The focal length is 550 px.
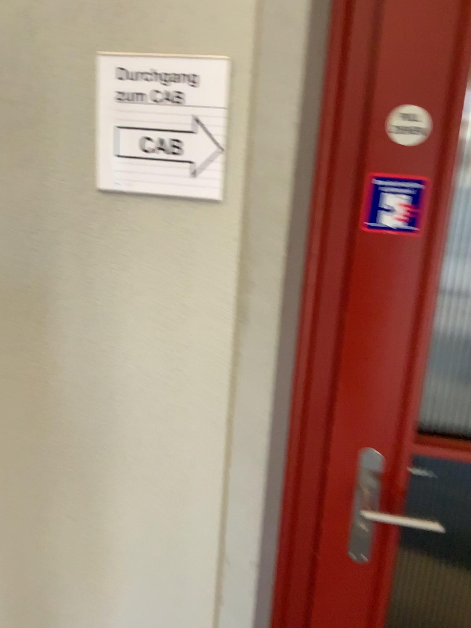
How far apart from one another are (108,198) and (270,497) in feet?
1.97

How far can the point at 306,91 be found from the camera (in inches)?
30.9

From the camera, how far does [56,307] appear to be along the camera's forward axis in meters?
1.00

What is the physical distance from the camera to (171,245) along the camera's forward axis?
921 millimetres

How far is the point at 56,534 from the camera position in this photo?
1121mm

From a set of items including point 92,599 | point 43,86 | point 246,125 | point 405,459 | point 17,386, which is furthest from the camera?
point 92,599

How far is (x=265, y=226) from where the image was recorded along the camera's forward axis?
0.85 metres

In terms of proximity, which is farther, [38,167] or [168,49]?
[38,167]

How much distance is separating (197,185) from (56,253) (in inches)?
11.3

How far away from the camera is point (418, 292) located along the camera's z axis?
2.95 feet

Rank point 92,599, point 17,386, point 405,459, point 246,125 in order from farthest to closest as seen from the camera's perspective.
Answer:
point 92,599, point 17,386, point 405,459, point 246,125

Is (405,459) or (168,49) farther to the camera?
(405,459)

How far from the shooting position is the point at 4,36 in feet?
2.94

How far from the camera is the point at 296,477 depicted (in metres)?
1.04

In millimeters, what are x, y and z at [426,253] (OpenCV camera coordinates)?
(304, -97, 882)

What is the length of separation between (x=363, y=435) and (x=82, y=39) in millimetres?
815

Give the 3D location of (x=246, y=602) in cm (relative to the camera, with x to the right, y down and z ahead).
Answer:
(2, 53, 102)

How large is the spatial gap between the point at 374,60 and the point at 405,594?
898mm

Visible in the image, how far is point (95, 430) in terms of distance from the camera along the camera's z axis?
104 centimetres

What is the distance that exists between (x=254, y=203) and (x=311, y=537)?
0.65m

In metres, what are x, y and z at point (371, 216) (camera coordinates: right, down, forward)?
(0.22, -0.16, 0.90)

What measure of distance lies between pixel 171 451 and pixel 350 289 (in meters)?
0.44

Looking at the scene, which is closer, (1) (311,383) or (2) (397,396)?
(2) (397,396)
